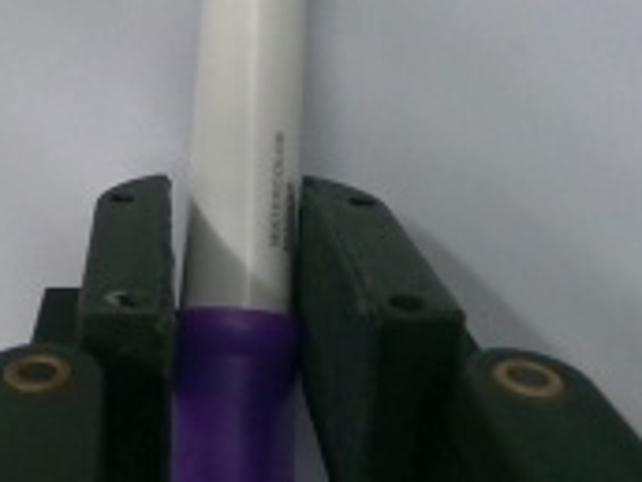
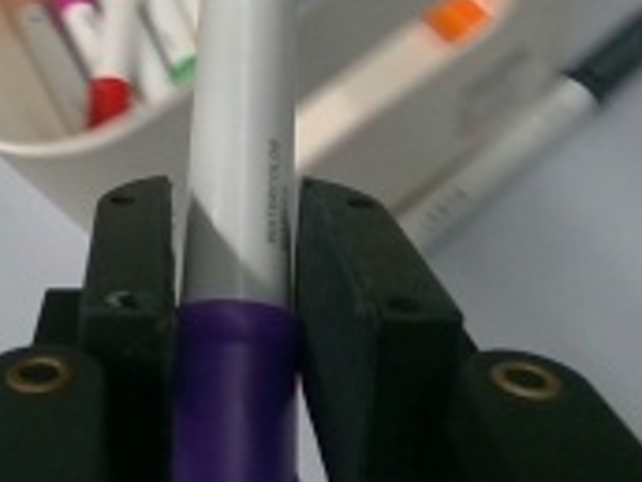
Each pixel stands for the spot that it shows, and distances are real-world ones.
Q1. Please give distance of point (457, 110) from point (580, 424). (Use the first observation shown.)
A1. 6.2 cm

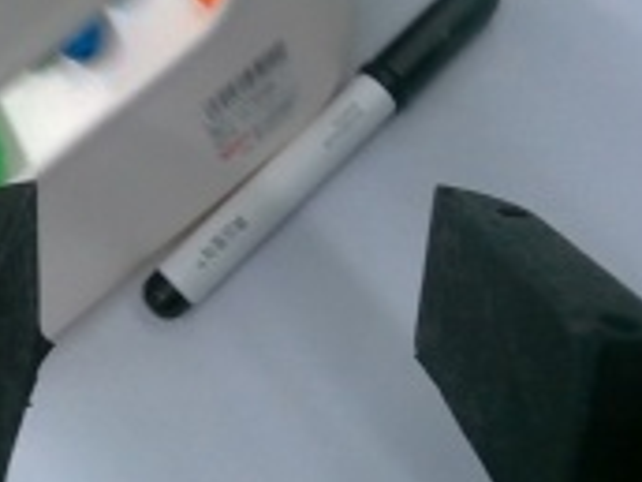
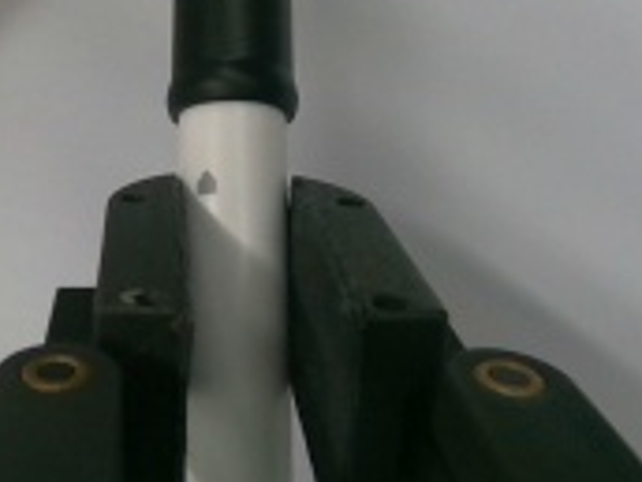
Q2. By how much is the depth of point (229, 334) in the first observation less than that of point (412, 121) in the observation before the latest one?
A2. 15.1 cm

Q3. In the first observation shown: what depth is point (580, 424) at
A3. 7.0 cm

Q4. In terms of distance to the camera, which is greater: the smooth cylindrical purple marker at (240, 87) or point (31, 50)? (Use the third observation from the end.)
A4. point (31, 50)

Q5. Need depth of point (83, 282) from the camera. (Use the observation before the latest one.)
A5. 20.7 cm

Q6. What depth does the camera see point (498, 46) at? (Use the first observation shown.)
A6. 12.4 cm

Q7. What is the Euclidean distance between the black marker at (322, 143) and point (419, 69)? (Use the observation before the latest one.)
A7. 3.5 cm

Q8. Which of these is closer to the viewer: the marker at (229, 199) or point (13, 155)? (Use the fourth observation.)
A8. the marker at (229, 199)

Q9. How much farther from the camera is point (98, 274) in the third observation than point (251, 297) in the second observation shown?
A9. 11.1 cm

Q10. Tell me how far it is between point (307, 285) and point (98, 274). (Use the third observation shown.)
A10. 5.7 cm

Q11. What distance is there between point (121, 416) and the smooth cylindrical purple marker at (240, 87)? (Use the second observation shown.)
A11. 5.5 cm

